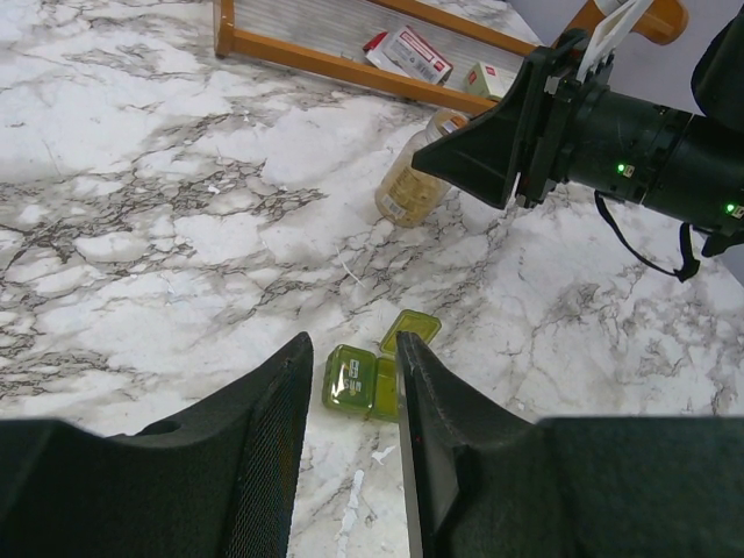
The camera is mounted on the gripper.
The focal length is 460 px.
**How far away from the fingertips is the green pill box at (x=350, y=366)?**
140 millimetres

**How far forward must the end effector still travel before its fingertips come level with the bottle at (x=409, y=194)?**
214 millimetres

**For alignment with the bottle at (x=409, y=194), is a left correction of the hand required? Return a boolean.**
false

